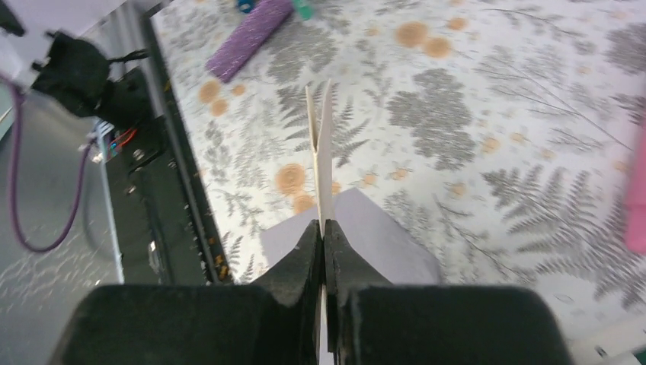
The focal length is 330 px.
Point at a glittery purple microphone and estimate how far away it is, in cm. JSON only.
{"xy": [265, 18], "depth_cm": 47.1}
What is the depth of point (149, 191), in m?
0.474
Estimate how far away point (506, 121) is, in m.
0.342
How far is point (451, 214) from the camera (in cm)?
33.1
